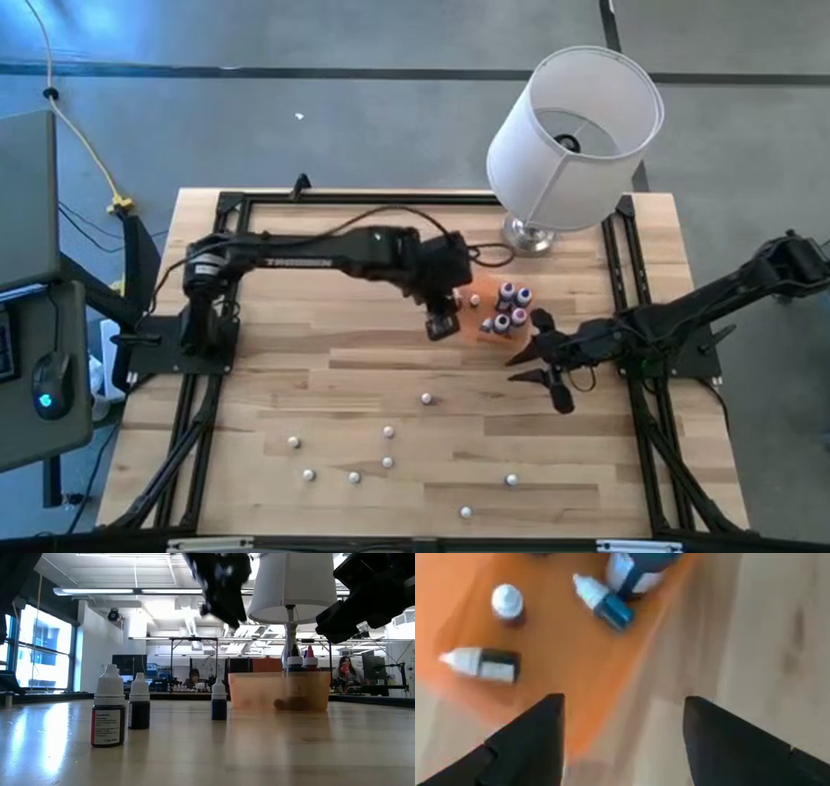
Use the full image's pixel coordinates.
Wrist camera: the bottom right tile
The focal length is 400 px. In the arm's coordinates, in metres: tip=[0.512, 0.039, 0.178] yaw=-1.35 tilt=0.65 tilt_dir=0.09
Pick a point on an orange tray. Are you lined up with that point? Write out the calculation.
Orange tray: at (420, 617)
Going straight down, the gripper lands at: (588, 747)
Gap right in the image: about -0.115 m
Gap up in the image: about 0.085 m
Image right, in the arm's axes = (cos(yaw), sin(yaw)) = (cos(-1.35), sin(-1.35)) = (0.219, -0.976)
Image up, in the arm's axes = (-sin(yaw), cos(yaw)) = (0.976, 0.219)
Move = gap right * image right + gap up * image up = -0.115 * (0.219, -0.976) + 0.085 * (0.976, 0.219) = (0.058, 0.131) m
New position = tip + move = (0.512, 0.039) + (0.058, 0.131) = (0.570, 0.170) m
Distance to move = sqrt(0.058^2 + 0.131^2) = 0.143 m
Lined up (within 0.02 m)? 0.143 >= 0.02, so no
